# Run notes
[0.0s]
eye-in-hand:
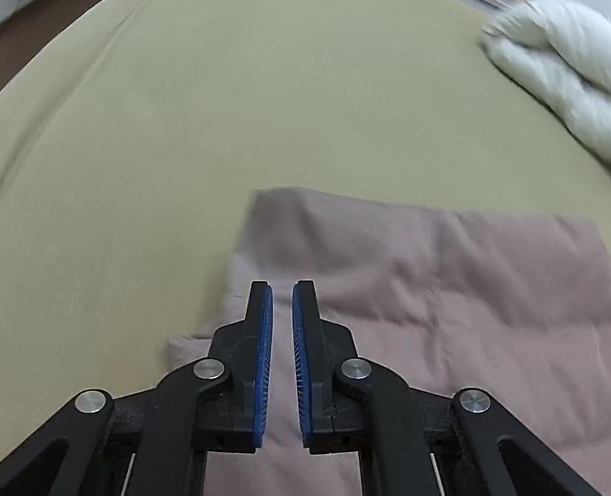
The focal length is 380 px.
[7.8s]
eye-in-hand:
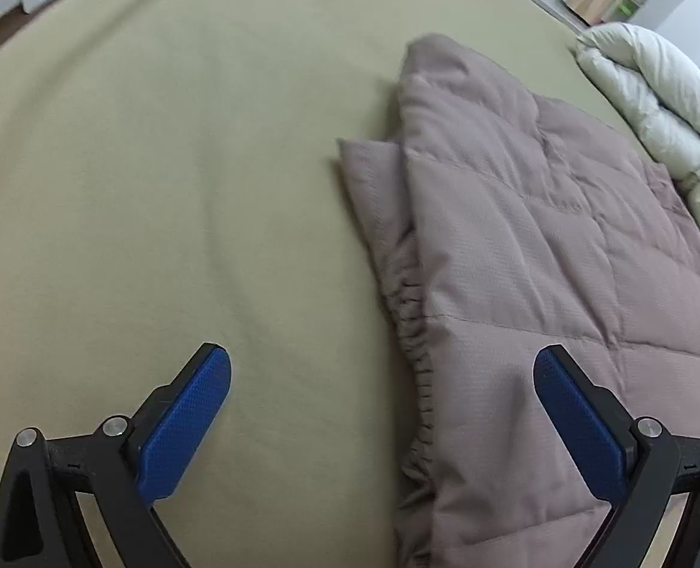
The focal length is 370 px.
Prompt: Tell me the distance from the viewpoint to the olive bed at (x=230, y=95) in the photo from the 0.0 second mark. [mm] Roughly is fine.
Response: About 523 millimetres.

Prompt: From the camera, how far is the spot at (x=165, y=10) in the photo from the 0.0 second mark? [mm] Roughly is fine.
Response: That's 623 millimetres.

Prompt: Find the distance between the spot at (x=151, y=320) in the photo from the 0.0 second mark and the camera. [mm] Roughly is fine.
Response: Approximately 329 millimetres.

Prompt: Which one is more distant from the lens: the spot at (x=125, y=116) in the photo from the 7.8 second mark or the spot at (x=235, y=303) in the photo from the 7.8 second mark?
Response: The spot at (x=125, y=116) in the photo from the 7.8 second mark is farther.

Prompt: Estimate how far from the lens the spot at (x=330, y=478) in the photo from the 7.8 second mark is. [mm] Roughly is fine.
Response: 146 millimetres from the camera.

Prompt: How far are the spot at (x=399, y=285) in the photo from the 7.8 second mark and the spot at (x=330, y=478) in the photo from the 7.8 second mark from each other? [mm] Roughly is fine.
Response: ~97 millimetres

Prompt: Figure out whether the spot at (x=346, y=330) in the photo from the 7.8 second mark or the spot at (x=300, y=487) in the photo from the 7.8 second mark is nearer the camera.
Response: The closer one is the spot at (x=300, y=487) in the photo from the 7.8 second mark.

